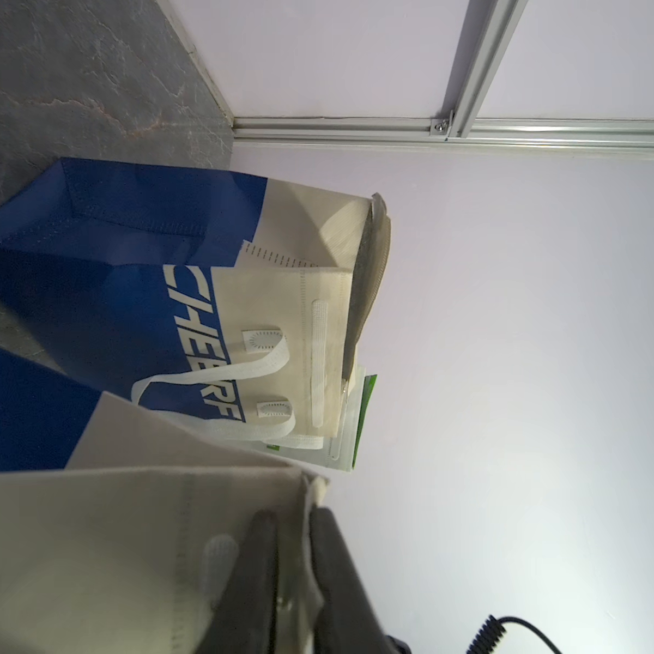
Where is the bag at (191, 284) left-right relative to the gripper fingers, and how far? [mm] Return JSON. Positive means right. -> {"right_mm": -56}
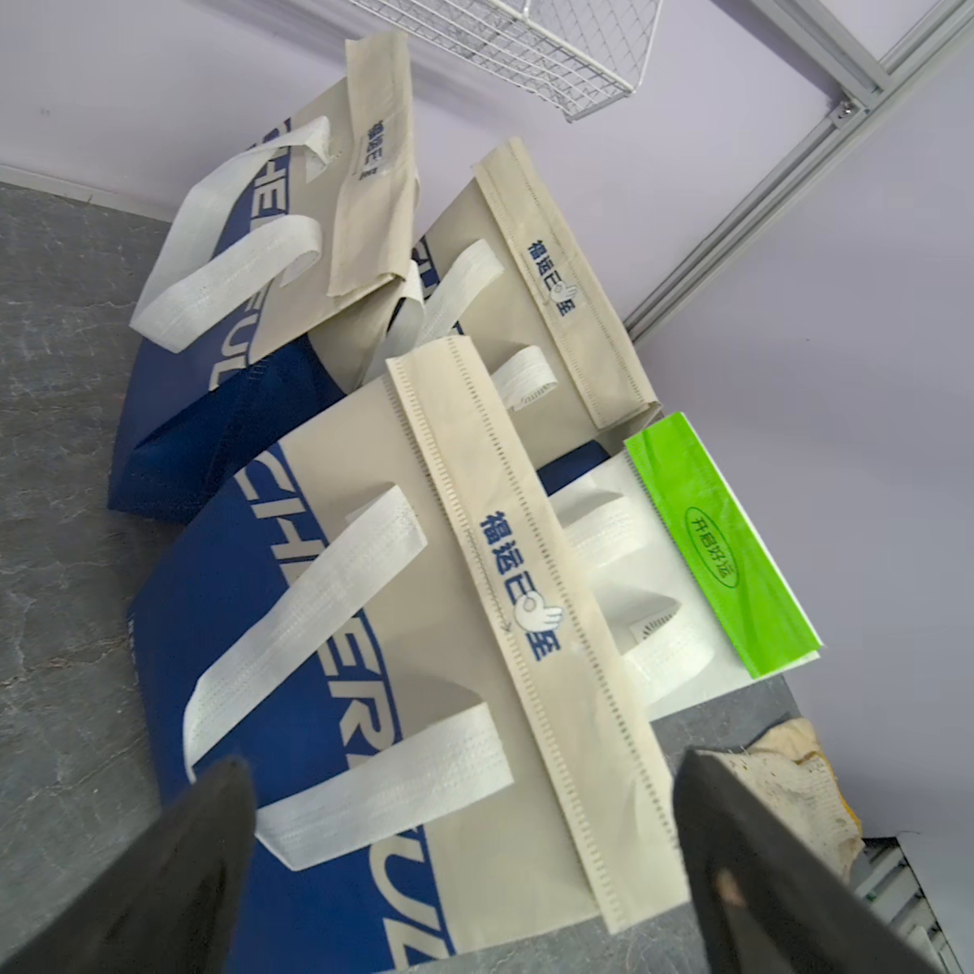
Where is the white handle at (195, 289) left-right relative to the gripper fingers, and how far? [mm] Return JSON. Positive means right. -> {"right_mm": -128}
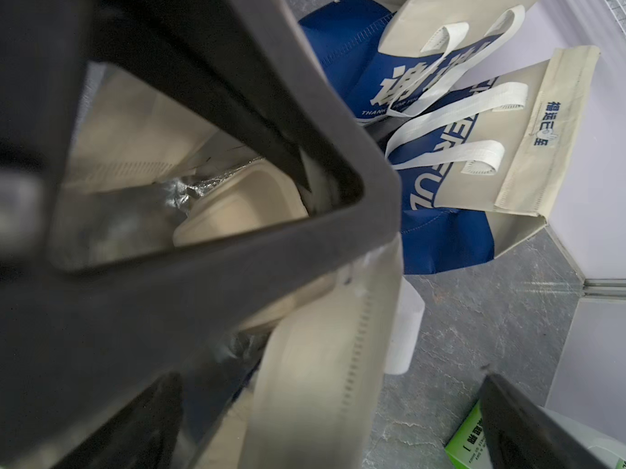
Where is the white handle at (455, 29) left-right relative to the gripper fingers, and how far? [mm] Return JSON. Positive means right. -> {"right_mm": 100}
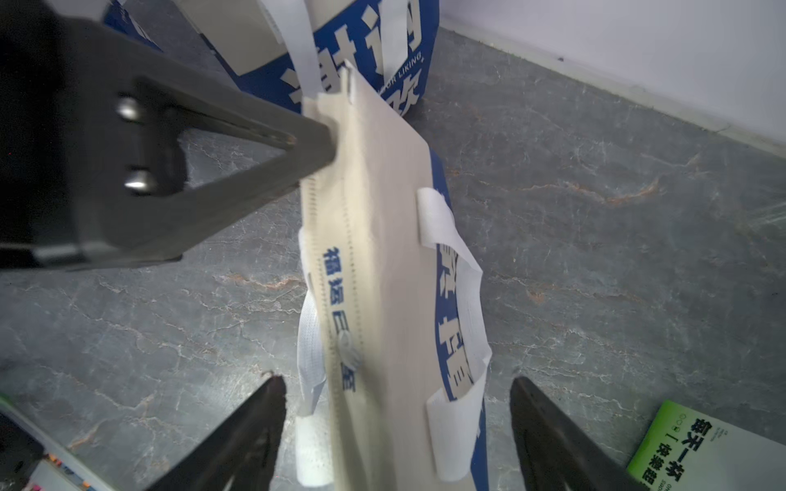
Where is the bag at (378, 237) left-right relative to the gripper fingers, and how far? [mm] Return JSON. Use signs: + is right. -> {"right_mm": -8}
